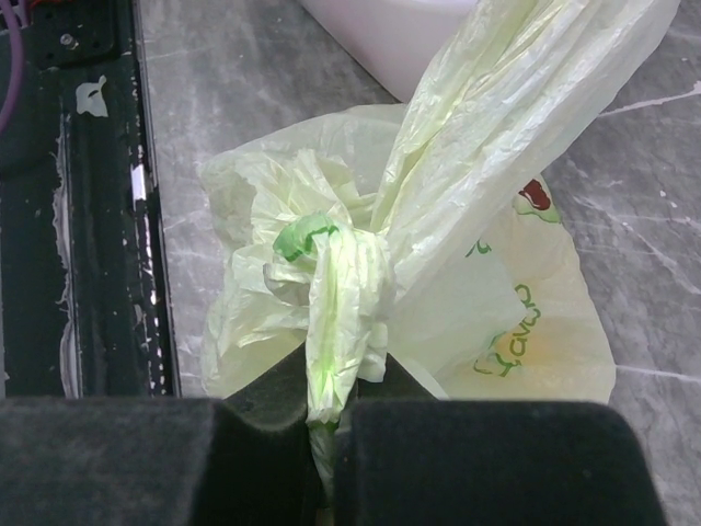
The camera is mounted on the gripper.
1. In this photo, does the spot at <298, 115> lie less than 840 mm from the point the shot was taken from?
yes
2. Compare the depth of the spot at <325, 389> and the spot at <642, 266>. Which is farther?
the spot at <642, 266>
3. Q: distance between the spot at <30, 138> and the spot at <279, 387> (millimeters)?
411 mm
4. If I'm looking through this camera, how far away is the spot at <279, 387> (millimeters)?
85 mm
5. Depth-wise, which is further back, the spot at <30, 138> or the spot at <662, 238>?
the spot at <30, 138>
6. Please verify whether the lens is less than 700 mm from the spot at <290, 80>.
yes
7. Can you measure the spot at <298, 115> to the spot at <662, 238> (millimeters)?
279 mm
